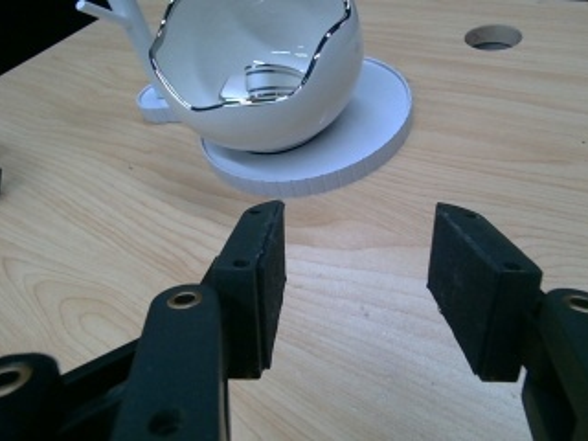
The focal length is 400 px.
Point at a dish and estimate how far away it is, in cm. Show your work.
Location: (351, 138)
Edge pixels: (232, 183), (411, 95)
Apparent size = sqrt((411 - 232)^2 + (183 - 95)^2) = 199 px
True size ≈ 14.8 cm
Depth = focal length * true size / apparent size = 400 * 14.8 / 199 = 29.7 cm
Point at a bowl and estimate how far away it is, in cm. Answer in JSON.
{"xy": [260, 83], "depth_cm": 28.7}
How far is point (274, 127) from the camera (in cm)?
23.7
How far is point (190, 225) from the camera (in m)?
0.27
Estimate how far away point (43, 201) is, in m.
0.32
